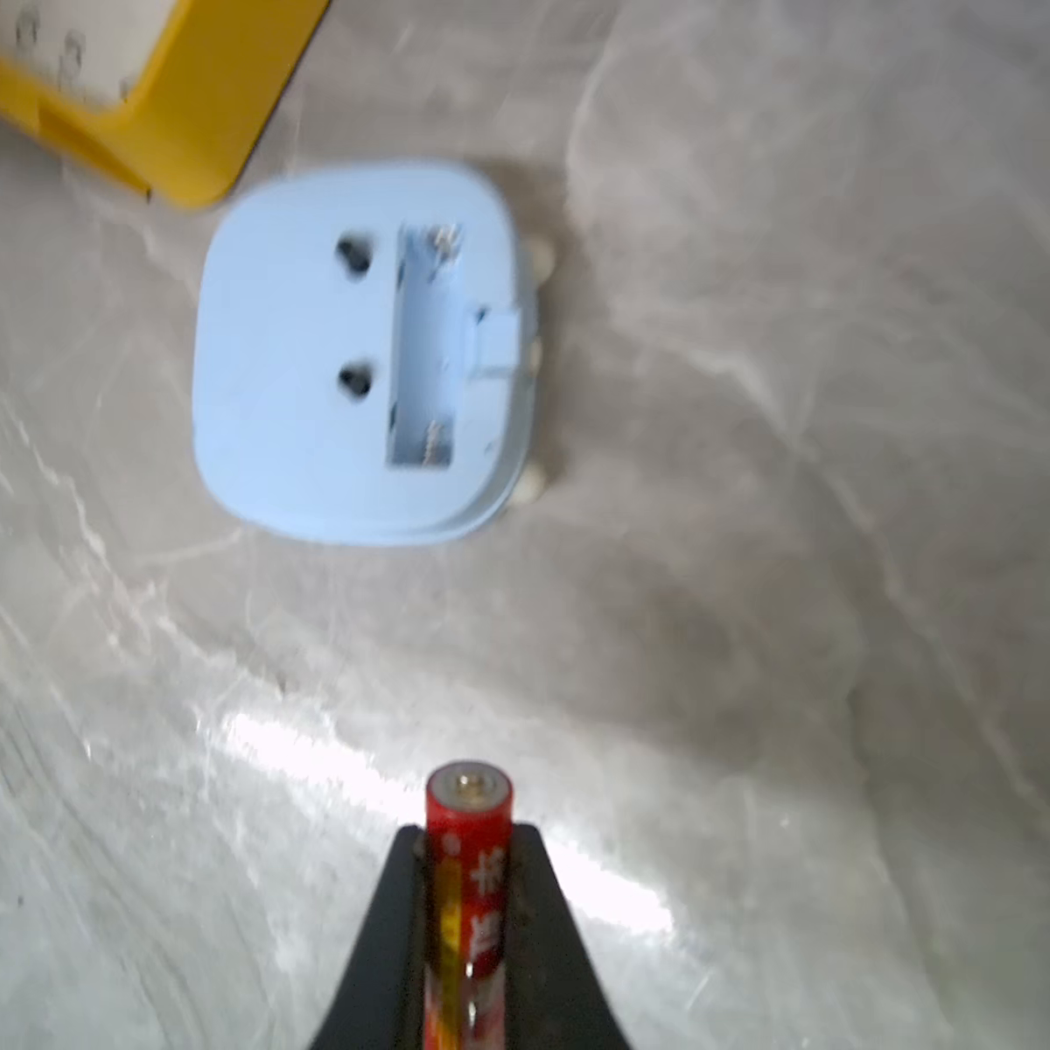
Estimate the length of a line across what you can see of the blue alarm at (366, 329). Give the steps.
Physical size ≈ 9.1 cm
Edges: (366, 164), (366, 545)
Size in the image = 545 - 164 = 381 px
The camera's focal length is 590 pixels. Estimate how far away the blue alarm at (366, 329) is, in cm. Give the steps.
Distance from the camera = focal length · physical size / size in the image = 590 · 9.1 / 381 = 14.1 cm
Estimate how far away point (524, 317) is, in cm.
14.6
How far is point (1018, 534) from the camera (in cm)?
14.7
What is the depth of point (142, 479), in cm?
21.0
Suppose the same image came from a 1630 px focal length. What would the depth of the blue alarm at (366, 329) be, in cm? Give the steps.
Distance from the camera = focal length · physical size / size in the image = 1630 · 9.1 / 381 = 38.9 cm
